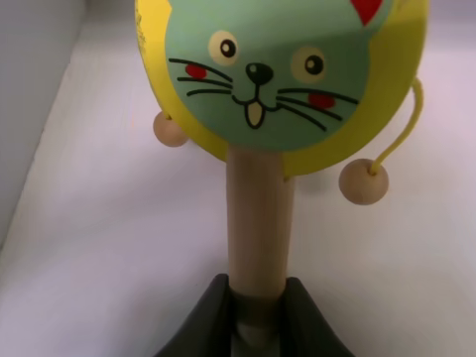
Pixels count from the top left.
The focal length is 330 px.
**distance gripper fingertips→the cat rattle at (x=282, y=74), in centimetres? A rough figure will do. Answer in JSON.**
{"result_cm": 6}

